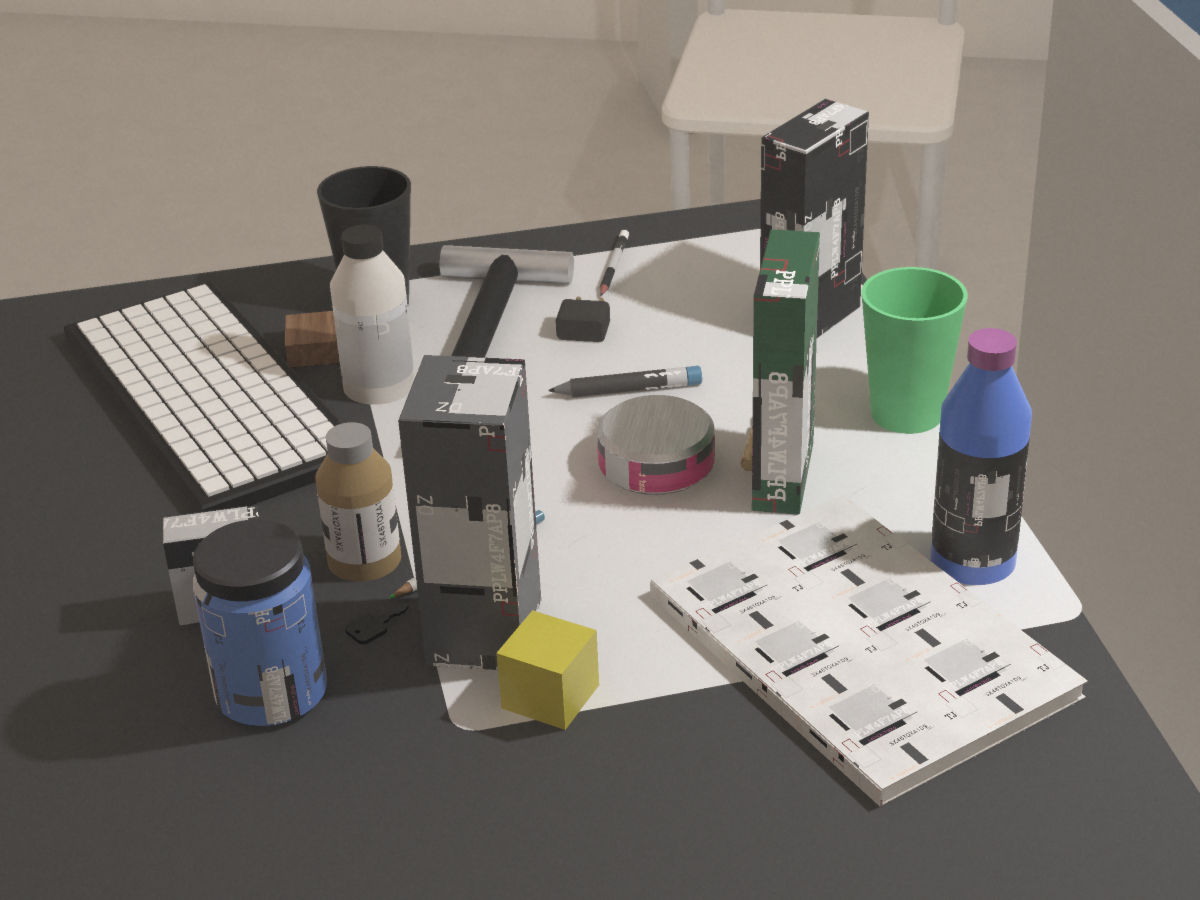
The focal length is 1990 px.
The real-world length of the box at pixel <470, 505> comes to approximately 0.20 m.
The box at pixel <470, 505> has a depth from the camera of 1.20 m.
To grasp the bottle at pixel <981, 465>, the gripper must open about 0.06 m.
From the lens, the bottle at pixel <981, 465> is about 1.27 m away.
